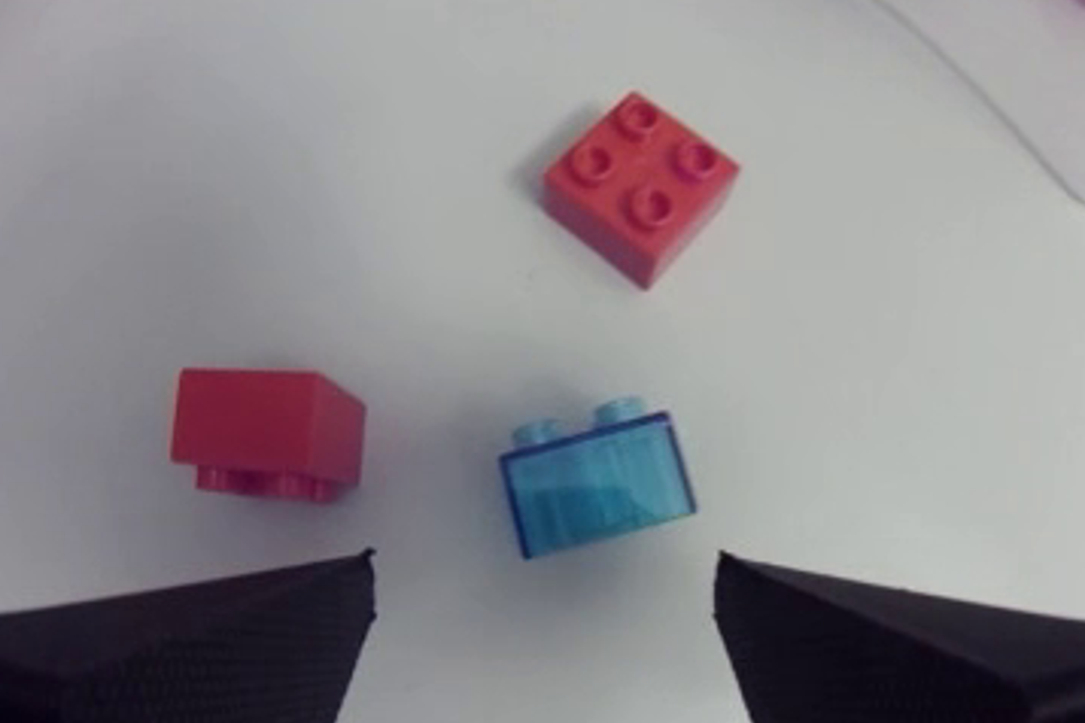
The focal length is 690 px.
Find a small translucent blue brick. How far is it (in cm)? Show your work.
Location: (597, 484)
Edge pixels: (509, 496), (680, 451)
Size in the image = √((680 - 509)² + (496 - 451)²) = 177 px
Physical size ≈ 3.1 cm
Distance = focal length × physical size / size in the image = 690 × 3.1 / 177 = 12.1 cm
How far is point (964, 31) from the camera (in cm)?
17.6
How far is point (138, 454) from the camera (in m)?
0.152
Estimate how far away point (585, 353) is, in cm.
15.6
